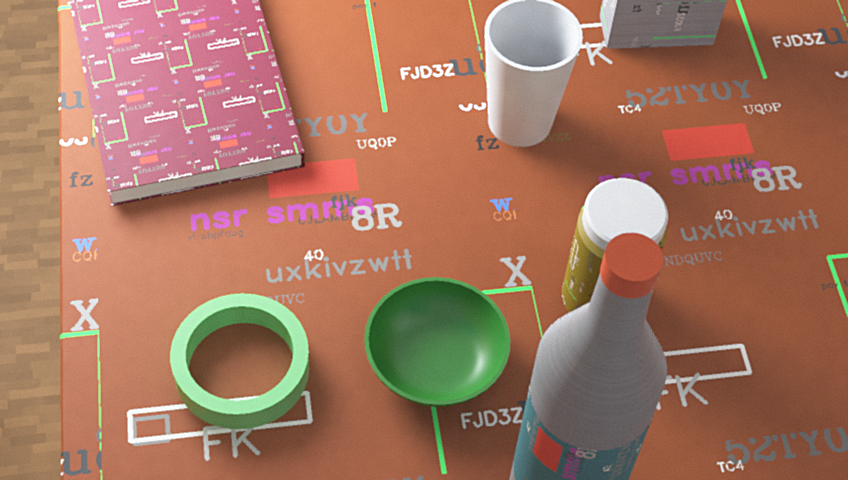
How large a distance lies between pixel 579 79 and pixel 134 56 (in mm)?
366

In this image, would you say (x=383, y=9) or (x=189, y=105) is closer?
(x=189, y=105)

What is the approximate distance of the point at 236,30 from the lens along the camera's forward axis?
1182mm

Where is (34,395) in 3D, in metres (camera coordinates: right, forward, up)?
(-0.558, 2.053, -0.223)

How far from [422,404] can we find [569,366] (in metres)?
0.21

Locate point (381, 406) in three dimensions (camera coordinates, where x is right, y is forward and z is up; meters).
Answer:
(-0.030, 1.018, -0.118)

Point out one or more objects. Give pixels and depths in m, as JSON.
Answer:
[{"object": "bowl", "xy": [437, 341], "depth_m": 1.045}, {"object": "bottle", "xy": [596, 376], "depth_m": 0.794}]

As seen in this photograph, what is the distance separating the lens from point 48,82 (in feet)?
7.78

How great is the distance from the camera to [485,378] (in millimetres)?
1018

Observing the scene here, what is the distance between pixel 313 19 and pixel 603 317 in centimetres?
54.1

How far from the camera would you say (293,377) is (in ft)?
3.29

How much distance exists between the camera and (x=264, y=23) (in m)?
1.19

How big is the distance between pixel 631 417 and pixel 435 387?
23.8cm

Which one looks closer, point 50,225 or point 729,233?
point 729,233

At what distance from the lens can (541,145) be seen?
3.783 feet

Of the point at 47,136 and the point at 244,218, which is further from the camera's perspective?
the point at 47,136

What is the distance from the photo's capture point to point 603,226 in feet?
3.18

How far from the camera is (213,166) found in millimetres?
1104
